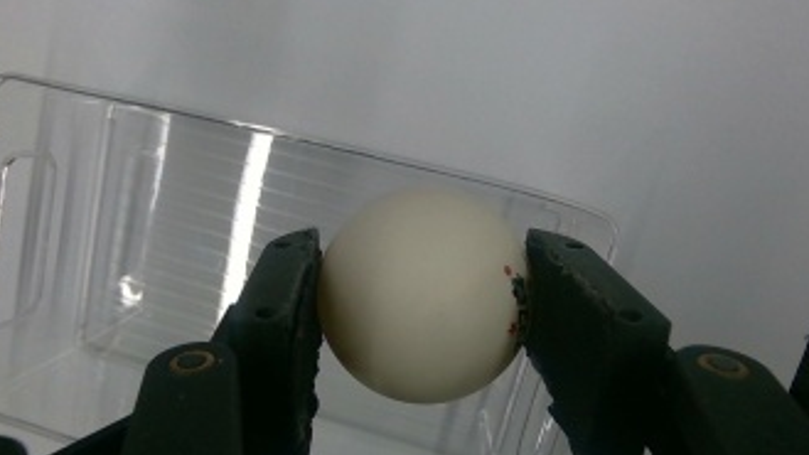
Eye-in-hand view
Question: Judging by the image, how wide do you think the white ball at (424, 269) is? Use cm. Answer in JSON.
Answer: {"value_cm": 3.0}

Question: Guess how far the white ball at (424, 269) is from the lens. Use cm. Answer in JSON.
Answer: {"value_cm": 7.8}

